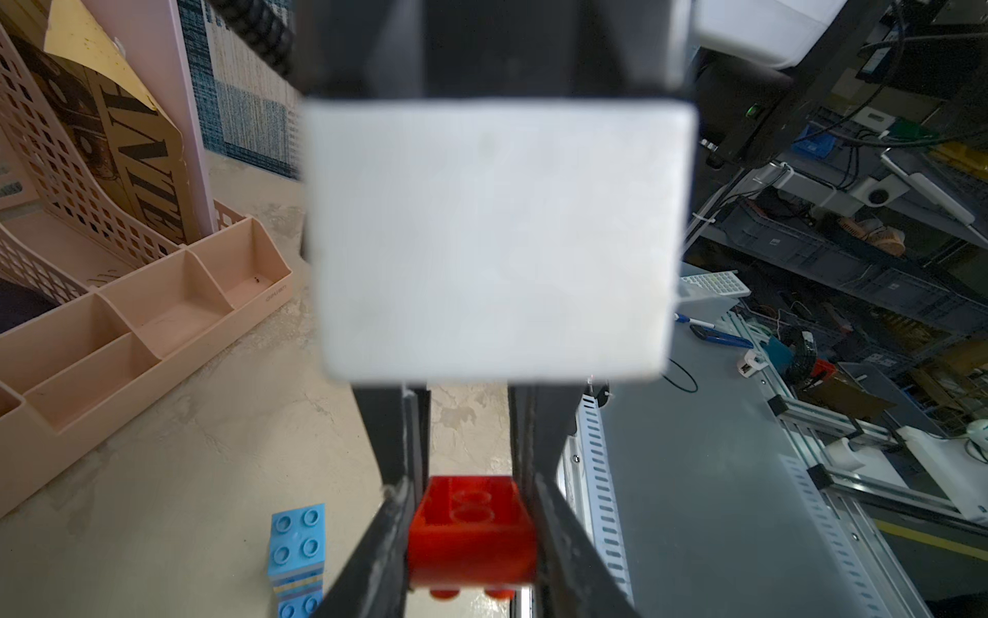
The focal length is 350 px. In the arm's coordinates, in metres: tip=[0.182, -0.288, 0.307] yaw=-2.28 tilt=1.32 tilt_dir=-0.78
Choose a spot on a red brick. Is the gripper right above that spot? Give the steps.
Red brick: at (469, 526)
Going straight down, the gripper lands at: (478, 495)
Gap right in the picture ≈ -0.004 m
Gap up in the picture ≈ -0.009 m
Picture right, in the arm's axes = (cos(yaw), sin(yaw)) = (cos(-2.28), sin(-2.28)) = (-0.651, -0.759)
Picture up, in the arm's axes = (-sin(yaw), cos(yaw)) = (0.759, -0.651)
Move = gap right * picture right + gap up * picture up = -0.004 * (-0.651, -0.759) + (-0.009) * (0.759, -0.651) = (-0.004, 0.009) m
Target = tip + move = (0.182, -0.288) + (-0.004, 0.009) = (0.178, -0.279) m
Length of the move = sqrt((-0.004)^2 + 0.009^2) = 0.010 m
Lined up (within 0.02 m)? 0.010 < 0.02, so yes
